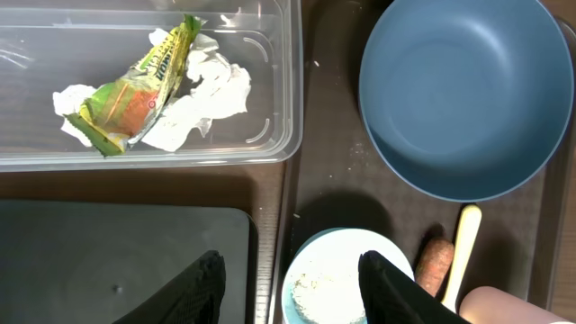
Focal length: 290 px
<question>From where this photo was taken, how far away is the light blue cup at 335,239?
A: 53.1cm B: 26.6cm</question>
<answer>B: 26.6cm</answer>
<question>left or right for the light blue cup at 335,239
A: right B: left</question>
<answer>A: right</answer>
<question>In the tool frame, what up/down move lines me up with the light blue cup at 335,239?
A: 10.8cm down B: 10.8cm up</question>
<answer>A: 10.8cm down</answer>
